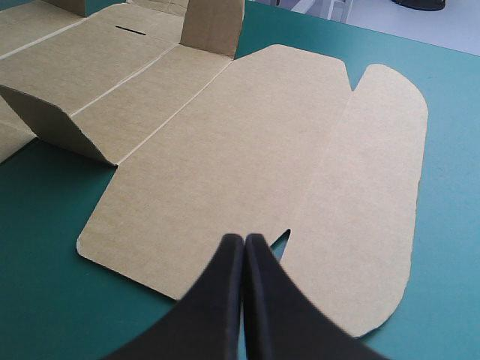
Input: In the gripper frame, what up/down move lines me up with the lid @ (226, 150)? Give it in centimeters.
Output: Move the gripper 5.8 centimeters down.
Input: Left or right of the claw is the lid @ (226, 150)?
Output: Pretty sure it's left.
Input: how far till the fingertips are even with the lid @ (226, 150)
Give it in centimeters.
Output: Around 28.3 centimeters to go.
